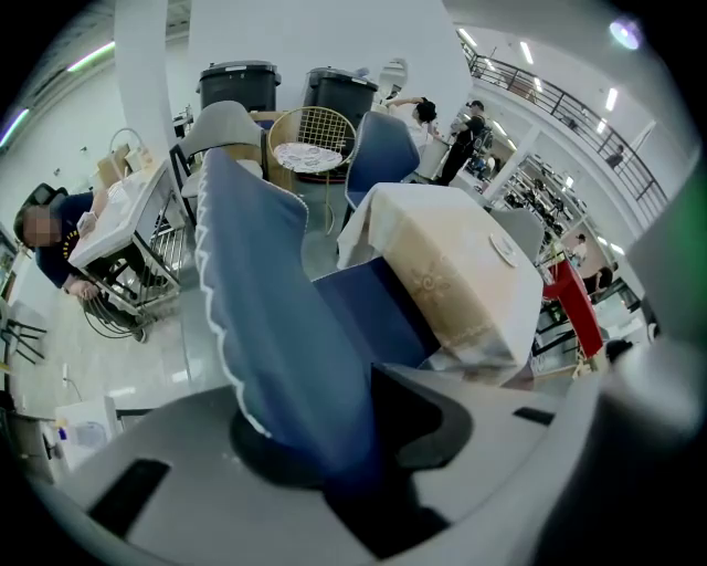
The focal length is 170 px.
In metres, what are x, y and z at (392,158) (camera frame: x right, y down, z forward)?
(0.210, -0.614, 0.693)

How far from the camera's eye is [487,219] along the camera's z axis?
1.952 ft

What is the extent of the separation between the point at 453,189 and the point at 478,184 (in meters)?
4.916

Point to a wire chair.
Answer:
(309, 144)

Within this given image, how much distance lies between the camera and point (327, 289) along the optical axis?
0.489 m

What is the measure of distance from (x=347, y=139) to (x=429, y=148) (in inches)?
81.14

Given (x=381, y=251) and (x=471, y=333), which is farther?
(x=381, y=251)

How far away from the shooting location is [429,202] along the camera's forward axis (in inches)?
18.50

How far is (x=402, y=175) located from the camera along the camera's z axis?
2.617ft

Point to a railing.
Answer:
(558, 102)

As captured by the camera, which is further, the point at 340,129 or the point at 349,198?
the point at 340,129

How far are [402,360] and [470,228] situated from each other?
18.84 inches

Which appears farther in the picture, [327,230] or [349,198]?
[327,230]

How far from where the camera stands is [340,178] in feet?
5.204

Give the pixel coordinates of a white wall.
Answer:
(286, 33)

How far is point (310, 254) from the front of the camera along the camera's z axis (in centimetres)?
106.0

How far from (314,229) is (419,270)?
959 mm

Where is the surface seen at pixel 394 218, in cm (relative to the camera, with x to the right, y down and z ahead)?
(12.2, -17.7, 42.7)

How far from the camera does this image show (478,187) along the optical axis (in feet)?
11.769

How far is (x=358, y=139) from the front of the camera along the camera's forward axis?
0.550m
